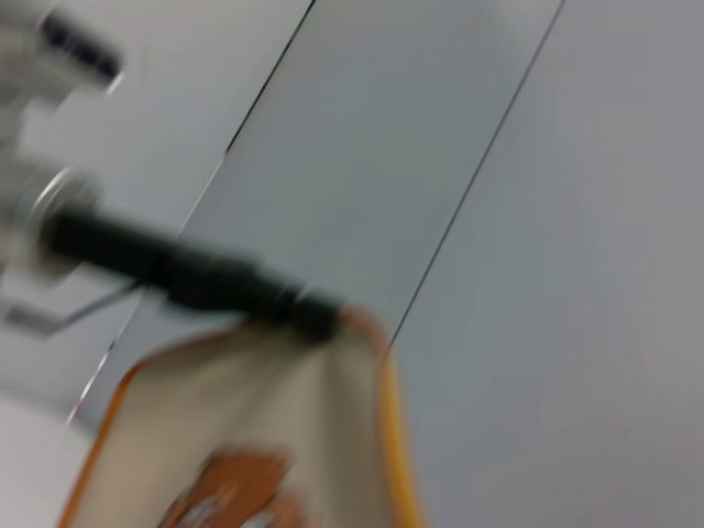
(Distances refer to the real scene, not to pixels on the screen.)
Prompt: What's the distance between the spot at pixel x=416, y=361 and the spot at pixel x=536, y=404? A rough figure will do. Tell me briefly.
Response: Roughly 0.13 m in a straight line.

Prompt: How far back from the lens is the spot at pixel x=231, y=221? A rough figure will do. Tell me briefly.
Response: Around 0.91 m.

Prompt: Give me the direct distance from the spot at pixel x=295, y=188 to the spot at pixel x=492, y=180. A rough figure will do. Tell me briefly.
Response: Just about 0.27 m.

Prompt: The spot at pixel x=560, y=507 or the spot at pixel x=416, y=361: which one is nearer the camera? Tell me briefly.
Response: Should be the spot at pixel x=560, y=507.

